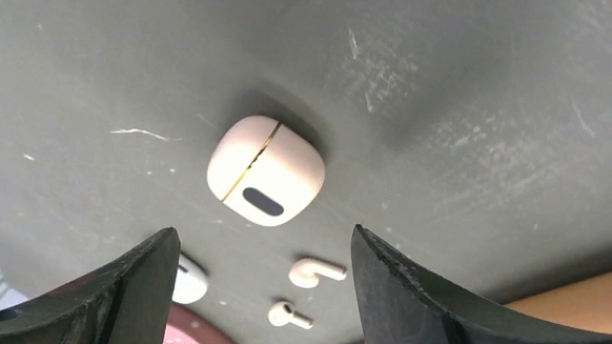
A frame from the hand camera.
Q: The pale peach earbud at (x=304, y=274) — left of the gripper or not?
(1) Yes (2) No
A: (2) No
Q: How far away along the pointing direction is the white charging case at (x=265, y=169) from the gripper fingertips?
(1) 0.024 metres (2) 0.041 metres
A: (1) 0.024 metres
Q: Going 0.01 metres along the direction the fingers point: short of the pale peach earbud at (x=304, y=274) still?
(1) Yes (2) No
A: (1) Yes
